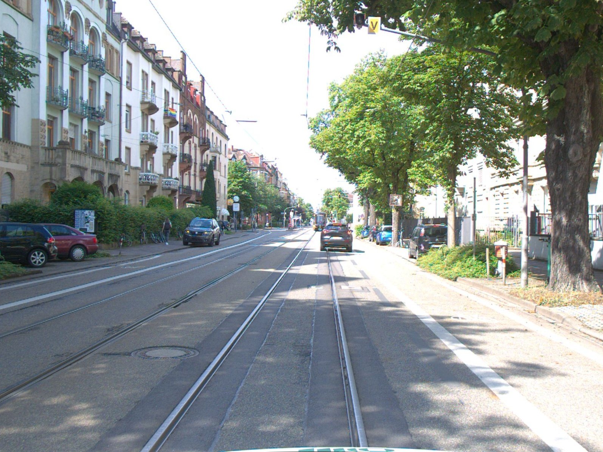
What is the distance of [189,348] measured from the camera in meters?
7.52

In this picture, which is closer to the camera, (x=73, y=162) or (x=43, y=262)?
(x=43, y=262)

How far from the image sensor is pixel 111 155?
159 feet

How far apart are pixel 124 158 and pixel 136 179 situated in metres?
3.87

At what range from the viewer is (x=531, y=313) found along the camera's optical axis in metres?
11.5

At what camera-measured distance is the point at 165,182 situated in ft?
206

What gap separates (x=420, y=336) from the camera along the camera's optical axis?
8.50m

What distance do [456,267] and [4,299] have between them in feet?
42.2

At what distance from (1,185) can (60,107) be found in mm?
7007

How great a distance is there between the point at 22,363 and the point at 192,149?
7286 centimetres

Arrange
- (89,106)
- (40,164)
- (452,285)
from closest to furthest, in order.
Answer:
1. (452,285)
2. (40,164)
3. (89,106)

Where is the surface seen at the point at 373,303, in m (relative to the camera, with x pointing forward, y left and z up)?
(12.06, -1.44, -1.46)

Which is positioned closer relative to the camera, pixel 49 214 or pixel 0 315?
pixel 0 315

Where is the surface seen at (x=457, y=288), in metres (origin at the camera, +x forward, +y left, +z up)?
(15.92, -4.11, -1.57)

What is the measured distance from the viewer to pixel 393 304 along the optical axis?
11.8 m

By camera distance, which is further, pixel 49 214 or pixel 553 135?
pixel 49 214

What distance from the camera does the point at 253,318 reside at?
9899mm

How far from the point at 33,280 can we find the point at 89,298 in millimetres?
5486

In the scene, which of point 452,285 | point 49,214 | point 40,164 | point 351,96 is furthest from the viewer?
point 351,96

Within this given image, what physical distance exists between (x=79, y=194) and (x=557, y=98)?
2563cm

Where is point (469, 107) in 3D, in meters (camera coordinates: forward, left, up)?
(22.08, -6.14, 4.12)

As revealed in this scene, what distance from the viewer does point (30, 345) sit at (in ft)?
25.4

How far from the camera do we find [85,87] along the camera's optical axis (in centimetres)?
4174
